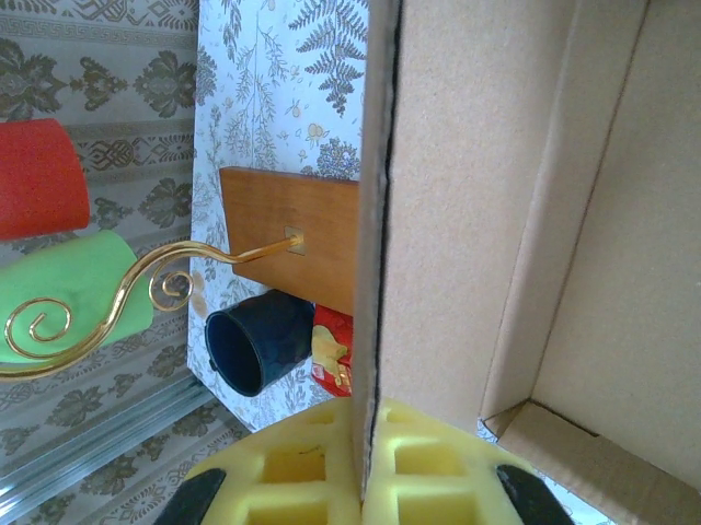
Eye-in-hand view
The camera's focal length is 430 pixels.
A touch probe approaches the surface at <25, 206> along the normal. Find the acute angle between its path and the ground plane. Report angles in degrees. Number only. 14
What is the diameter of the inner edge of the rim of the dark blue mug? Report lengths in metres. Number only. 0.083
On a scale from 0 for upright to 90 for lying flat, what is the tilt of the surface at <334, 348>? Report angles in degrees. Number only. 82
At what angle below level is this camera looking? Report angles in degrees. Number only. 46
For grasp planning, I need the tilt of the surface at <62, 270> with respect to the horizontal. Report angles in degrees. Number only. 84
